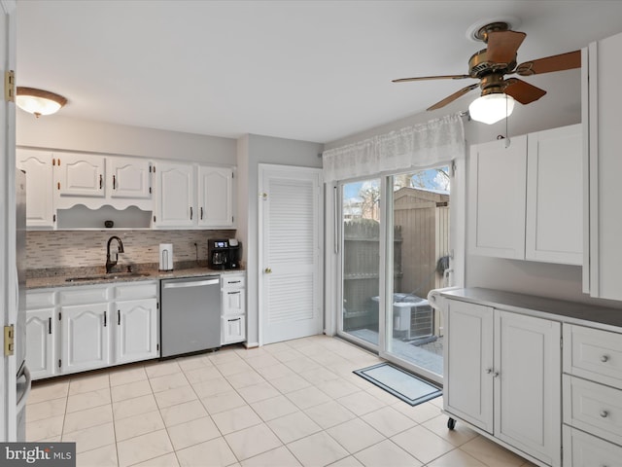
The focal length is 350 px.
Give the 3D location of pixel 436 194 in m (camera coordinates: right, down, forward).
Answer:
(1.16, -0.36, 3.22)

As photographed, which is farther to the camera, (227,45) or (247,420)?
(247,420)

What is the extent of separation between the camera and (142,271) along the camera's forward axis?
13.0 ft

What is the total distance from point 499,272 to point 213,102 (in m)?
2.70

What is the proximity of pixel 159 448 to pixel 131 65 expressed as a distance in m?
2.51

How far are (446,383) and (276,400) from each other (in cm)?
134

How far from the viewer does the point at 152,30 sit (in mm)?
1918

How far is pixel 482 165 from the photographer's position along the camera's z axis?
8.05 feet

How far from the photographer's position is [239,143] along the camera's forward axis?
4262 millimetres

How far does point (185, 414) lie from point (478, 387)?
2.12 m

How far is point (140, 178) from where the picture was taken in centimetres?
376

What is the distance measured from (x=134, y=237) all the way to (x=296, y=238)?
187cm

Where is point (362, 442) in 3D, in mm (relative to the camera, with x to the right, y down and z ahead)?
(347, 1390, 2334)

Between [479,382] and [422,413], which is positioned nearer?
[479,382]

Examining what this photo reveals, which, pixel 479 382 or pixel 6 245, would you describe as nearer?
pixel 6 245

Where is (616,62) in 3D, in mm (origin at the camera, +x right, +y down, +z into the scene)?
(1244, -694, 1425)

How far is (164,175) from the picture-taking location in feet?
12.7

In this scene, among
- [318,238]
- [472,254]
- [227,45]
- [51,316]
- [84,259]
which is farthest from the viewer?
[318,238]

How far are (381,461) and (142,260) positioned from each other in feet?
10.6

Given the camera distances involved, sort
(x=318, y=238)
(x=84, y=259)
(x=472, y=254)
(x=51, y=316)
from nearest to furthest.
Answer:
(x=472, y=254)
(x=51, y=316)
(x=84, y=259)
(x=318, y=238)

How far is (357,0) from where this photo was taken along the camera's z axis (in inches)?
65.1

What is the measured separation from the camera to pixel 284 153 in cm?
427

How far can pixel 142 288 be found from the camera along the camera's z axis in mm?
3545
